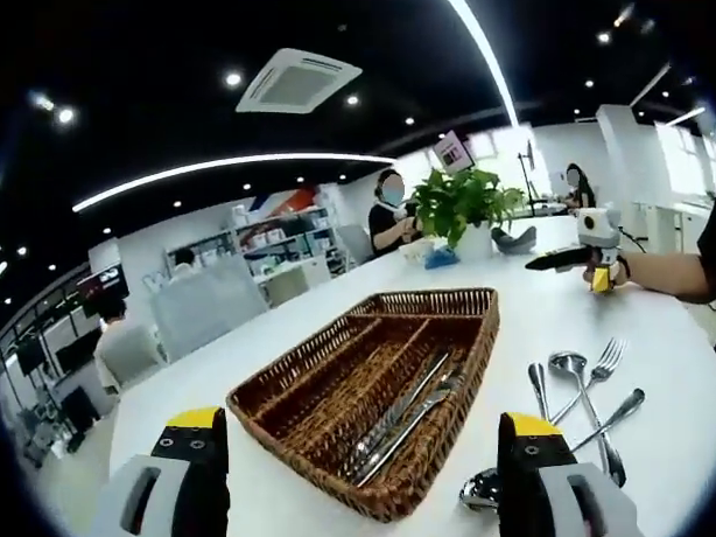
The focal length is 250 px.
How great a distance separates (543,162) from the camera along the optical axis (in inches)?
124.36

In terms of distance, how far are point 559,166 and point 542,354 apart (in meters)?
4.694

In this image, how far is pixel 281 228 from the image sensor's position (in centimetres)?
416.7

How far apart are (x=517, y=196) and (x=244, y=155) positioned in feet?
11.847

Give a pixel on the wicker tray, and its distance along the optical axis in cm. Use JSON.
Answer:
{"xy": [329, 371], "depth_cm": 29.1}

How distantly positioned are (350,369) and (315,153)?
4173mm

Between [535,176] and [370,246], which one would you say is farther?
[535,176]

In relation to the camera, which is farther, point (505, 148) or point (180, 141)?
point (505, 148)

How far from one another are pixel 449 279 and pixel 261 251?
376.3cm

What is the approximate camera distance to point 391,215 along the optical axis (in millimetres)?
1736

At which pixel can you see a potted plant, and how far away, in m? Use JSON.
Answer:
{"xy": [467, 202], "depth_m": 0.653}

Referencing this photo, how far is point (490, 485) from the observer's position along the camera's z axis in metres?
0.096

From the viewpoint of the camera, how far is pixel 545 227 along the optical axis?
1010 millimetres

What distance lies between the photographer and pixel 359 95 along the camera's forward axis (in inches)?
100.50

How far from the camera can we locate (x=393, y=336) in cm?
36.8

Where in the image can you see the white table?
[632, 342]

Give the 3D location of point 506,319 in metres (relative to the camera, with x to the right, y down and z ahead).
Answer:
(0.239, 0.076, 0.338)

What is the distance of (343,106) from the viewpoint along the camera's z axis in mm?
2761

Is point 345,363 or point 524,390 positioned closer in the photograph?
point 524,390

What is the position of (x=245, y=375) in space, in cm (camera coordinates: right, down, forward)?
(-22.0, 20.0, 40.8)
